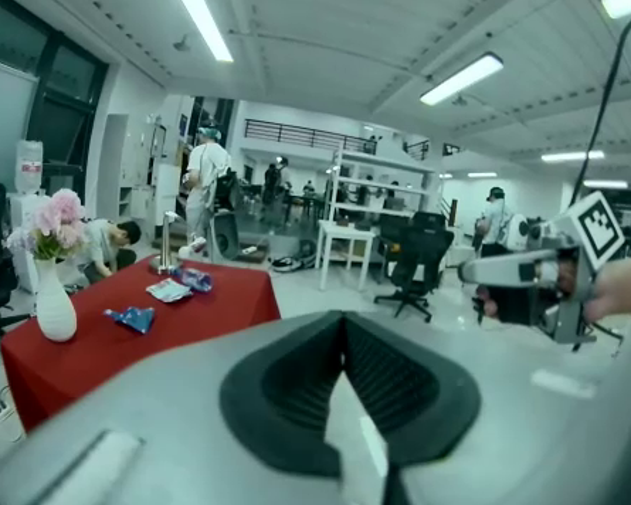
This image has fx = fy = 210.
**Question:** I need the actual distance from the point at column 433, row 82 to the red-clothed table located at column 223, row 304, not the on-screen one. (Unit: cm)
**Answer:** 311.6 centimetres

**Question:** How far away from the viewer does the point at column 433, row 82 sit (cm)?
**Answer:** 189.7 centimetres

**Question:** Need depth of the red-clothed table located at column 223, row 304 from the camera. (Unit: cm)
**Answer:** 72.2 centimetres

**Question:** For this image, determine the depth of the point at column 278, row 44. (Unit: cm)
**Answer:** 179.3 centimetres

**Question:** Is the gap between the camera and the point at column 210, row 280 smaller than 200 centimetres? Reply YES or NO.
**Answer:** YES

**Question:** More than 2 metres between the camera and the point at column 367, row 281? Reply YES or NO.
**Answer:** YES

